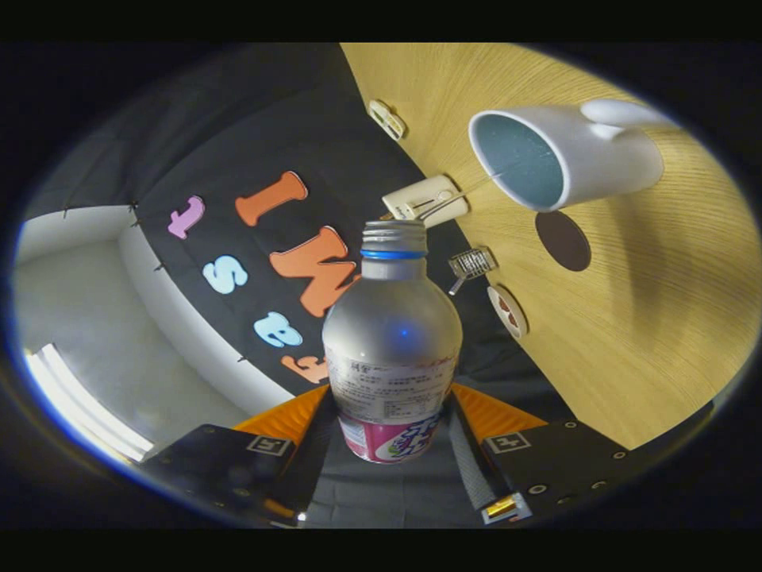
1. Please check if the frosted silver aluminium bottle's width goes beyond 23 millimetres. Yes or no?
Yes.
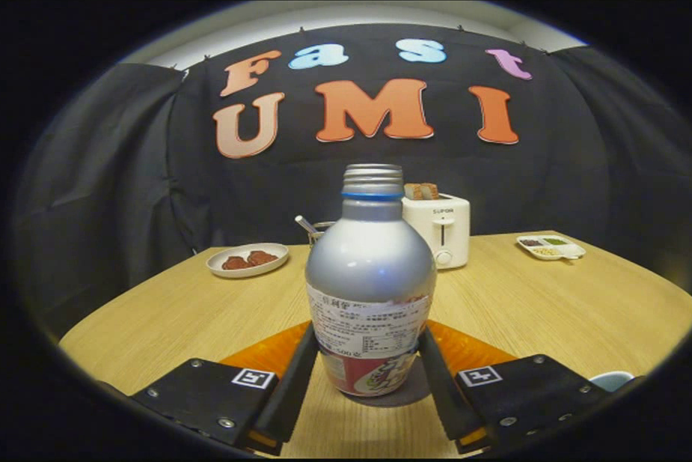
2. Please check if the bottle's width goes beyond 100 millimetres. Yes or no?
No.
